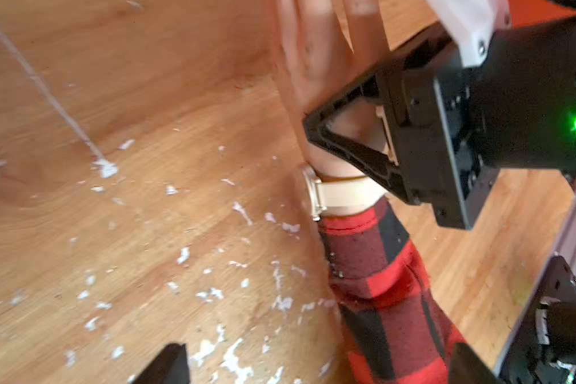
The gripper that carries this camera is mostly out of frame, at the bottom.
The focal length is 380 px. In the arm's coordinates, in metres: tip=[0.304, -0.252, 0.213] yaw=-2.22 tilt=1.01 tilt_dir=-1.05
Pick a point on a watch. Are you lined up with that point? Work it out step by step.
Watch: at (333, 192)
Going straight down, the gripper lands at: (157, 341)
Offset right in the image ≈ 0.079 m
Offset up in the image ≈ 0.083 m
Image right, in the arm's axes = (cos(yaw), sin(yaw)) = (cos(-2.22), sin(-2.22)) = (-0.605, -0.797)
Image up, in the arm's axes = (-sin(yaw), cos(yaw)) = (0.797, -0.605)
Move = offset right * image right + offset up * image up = 0.079 * (-0.605, -0.797) + 0.083 * (0.797, -0.605) = (0.018, -0.113) m
New position = tip + move = (0.304, -0.252) + (0.018, -0.113) = (0.322, -0.365) m
Distance to move = sqrt(0.018^2 + (-0.113)^2) = 0.114 m
Lined up (within 0.02 m)? 0.114 >= 0.02, so no
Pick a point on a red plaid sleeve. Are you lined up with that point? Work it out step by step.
Red plaid sleeve: at (390, 317)
Going straight down, the gripper lands at: (157, 341)
Offset right in the image ≈ 0.133 m
Offset up in the image ≈ 0.013 m
Image right, in the arm's axes = (cos(yaw), sin(yaw)) = (cos(-2.22), sin(-2.22)) = (-0.605, -0.797)
Image up, in the arm's axes = (-sin(yaw), cos(yaw)) = (0.797, -0.605)
Move = offset right * image right + offset up * image up = 0.133 * (-0.605, -0.797) + 0.013 * (0.797, -0.605) = (-0.070, -0.114) m
New position = tip + move = (0.304, -0.252) + (-0.070, -0.114) = (0.234, -0.366) m
Distance to move = sqrt((-0.070)^2 + (-0.114)^2) = 0.134 m
Lined up (within 0.02 m)? 0.134 >= 0.02, so no
